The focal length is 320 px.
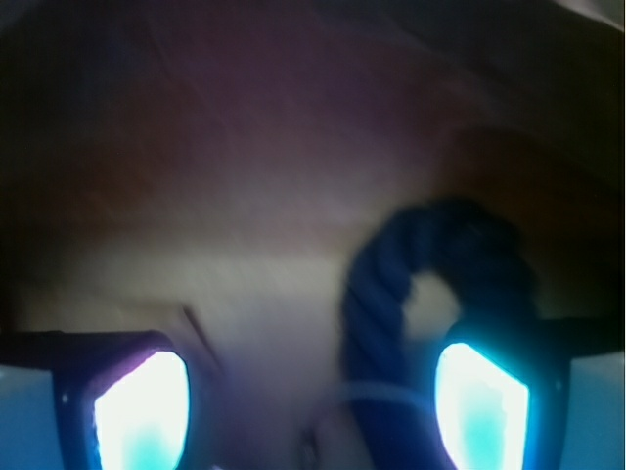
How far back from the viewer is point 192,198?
103 millimetres

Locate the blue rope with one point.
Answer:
(430, 285)

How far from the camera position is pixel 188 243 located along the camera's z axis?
0.103m
